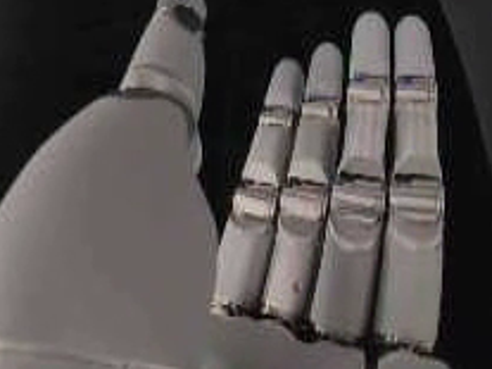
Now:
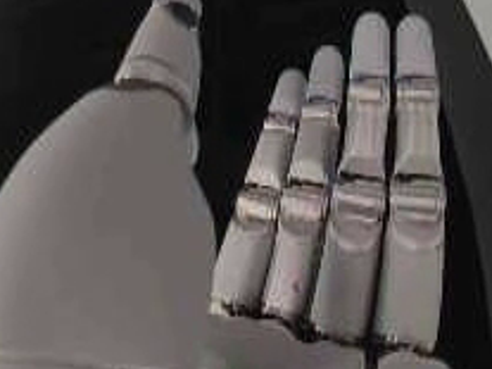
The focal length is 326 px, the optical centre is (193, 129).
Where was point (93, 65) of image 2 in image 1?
[109, 37]
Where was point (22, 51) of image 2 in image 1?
[37, 25]
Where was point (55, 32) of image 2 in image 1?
[70, 5]
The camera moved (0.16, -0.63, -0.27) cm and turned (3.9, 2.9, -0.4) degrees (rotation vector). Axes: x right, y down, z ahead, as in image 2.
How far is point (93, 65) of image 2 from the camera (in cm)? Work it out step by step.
In image 1: (109, 37)
Lens distortion: too large to triangulate
Depth by eye ~ 97.7 cm
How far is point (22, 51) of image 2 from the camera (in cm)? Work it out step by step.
In image 1: (37, 25)
Lens distortion: too large to triangulate
Depth by eye ~ 112.8 cm
